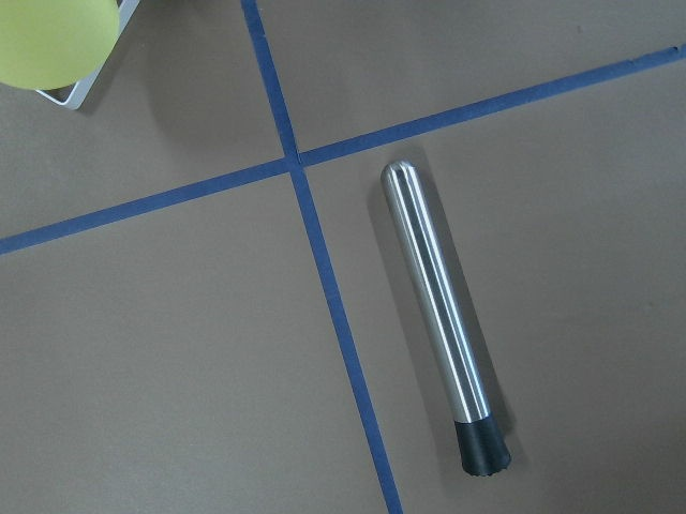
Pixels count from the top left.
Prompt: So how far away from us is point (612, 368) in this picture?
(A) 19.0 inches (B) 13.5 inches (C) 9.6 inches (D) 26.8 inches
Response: (B) 13.5 inches

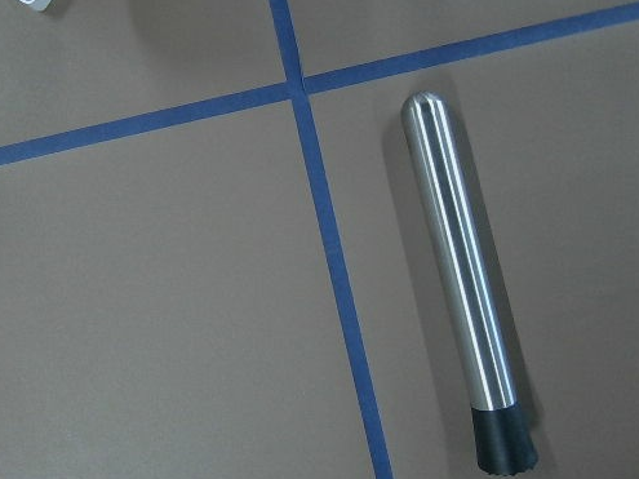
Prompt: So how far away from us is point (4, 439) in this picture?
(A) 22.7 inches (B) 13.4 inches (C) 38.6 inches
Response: (B) 13.4 inches

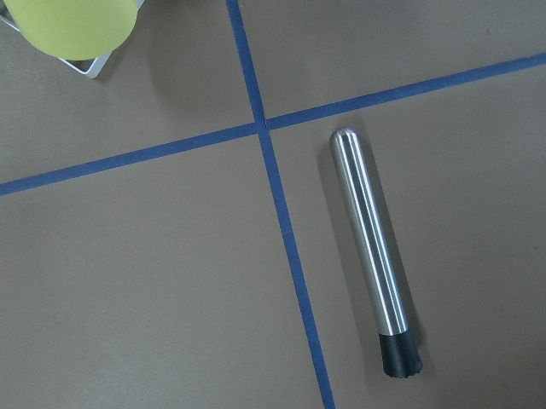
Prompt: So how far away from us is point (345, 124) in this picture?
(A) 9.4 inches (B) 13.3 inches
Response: (B) 13.3 inches

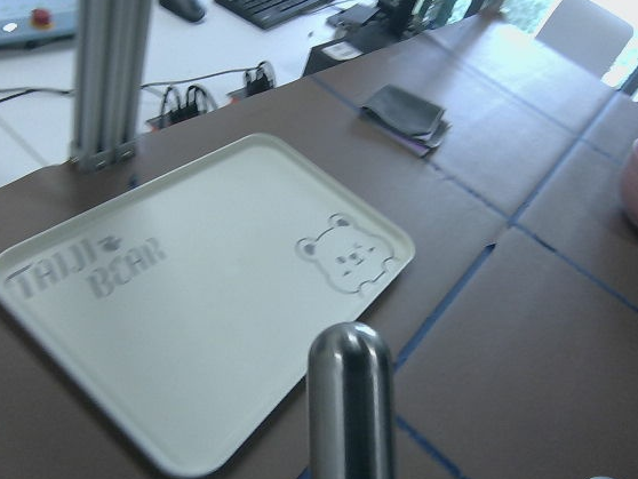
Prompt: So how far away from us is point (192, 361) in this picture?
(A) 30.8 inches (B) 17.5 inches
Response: (B) 17.5 inches

